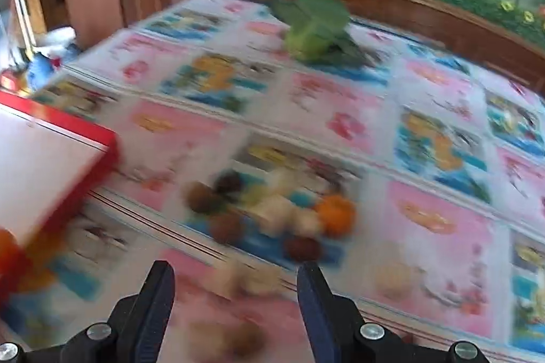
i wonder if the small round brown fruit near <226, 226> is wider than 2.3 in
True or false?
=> False.
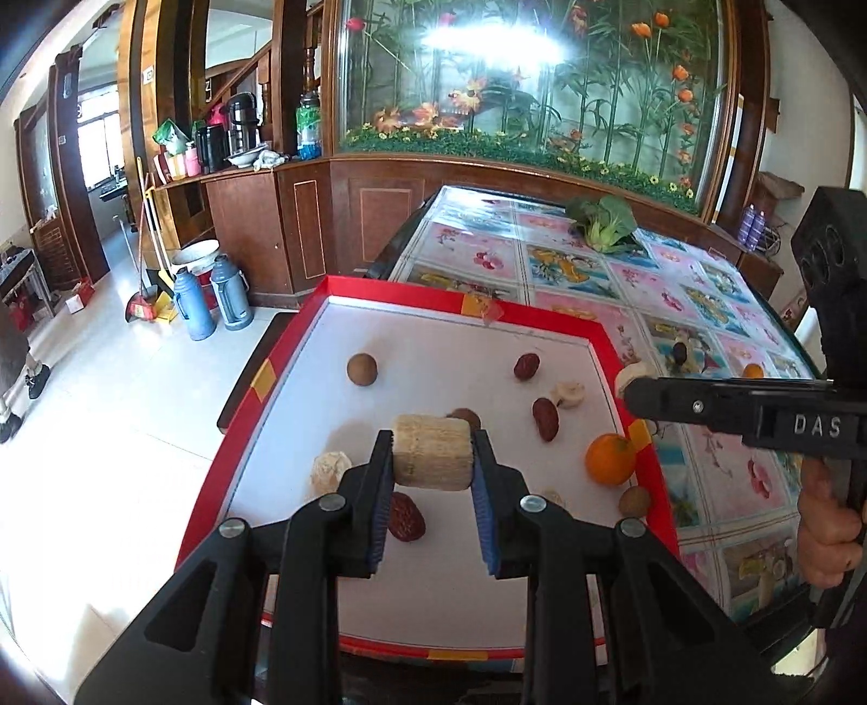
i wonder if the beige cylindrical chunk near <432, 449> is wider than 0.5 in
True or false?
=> True.
